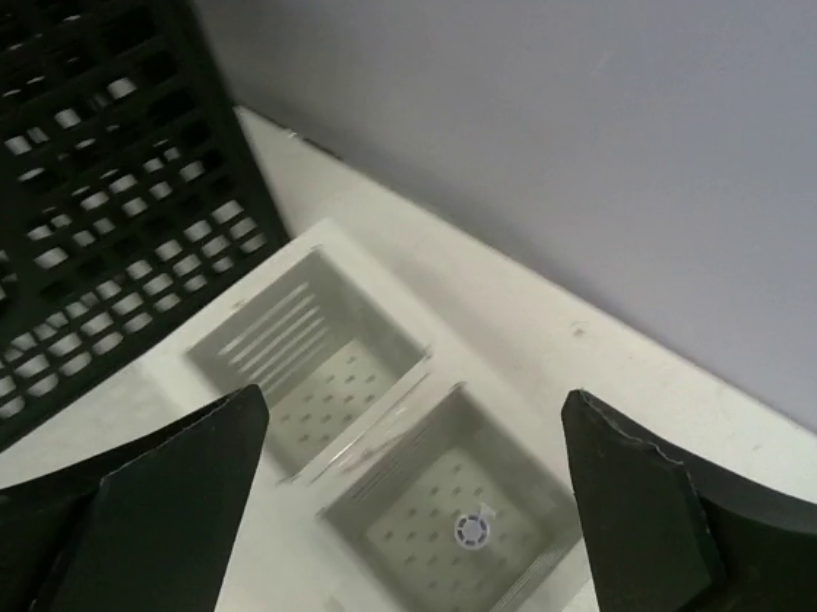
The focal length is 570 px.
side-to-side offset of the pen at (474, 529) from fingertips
Roughly 1.1 inches right for the pen at (474, 529).
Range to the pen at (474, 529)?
The pen at (474, 529) sits about 13.0 inches away.
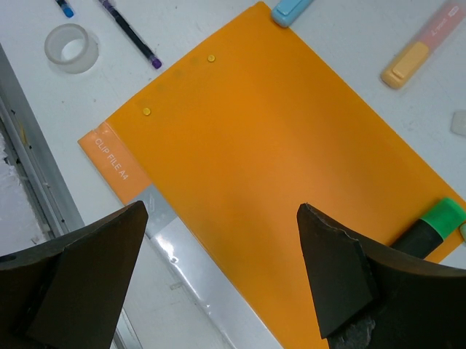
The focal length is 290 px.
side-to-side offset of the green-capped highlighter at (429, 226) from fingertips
Roughly 7.1 inches right for the green-capped highlighter at (429, 226).
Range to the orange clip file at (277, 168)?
The orange clip file at (277, 168) sits about 10.9 inches away.
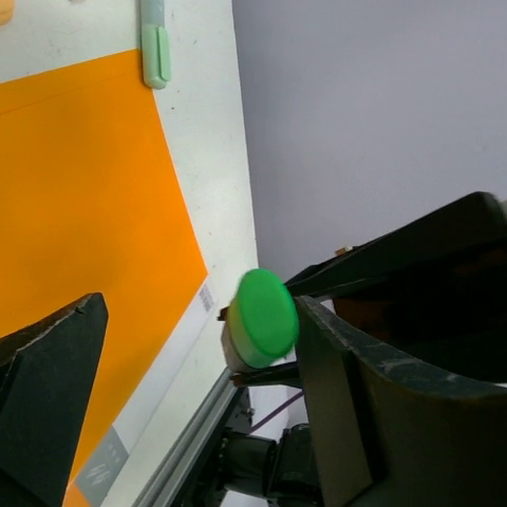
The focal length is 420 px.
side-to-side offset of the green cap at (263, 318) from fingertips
Roughly 0.9 inches right for the green cap at (263, 318).
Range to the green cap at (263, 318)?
The green cap at (263, 318) sits about 5.1 inches away.
